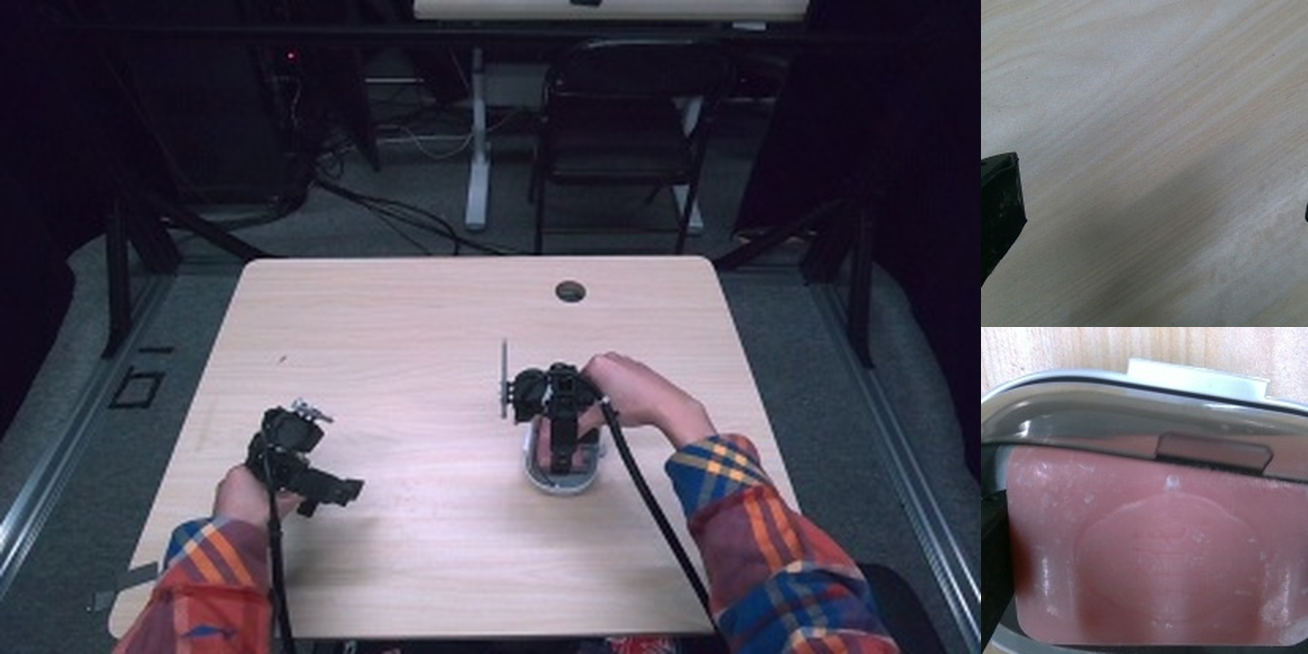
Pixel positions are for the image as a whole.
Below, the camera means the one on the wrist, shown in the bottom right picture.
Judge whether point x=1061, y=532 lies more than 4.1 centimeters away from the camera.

yes

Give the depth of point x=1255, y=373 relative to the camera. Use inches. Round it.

Point x=1255, y=373 appears at a camera distance of 5 inches.

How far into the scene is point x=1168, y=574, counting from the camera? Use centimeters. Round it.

Point x=1168, y=574 is at a depth of 7 centimeters.

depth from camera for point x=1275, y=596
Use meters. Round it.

The camera sees point x=1275, y=596 at a depth of 0.08 meters.

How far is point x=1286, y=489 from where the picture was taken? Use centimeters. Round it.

The z-distance from the camera to point x=1286, y=489 is 7 centimeters.

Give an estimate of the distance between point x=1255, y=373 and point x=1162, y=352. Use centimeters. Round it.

A straight line from point x=1255, y=373 to point x=1162, y=352 would be 3 centimeters long.

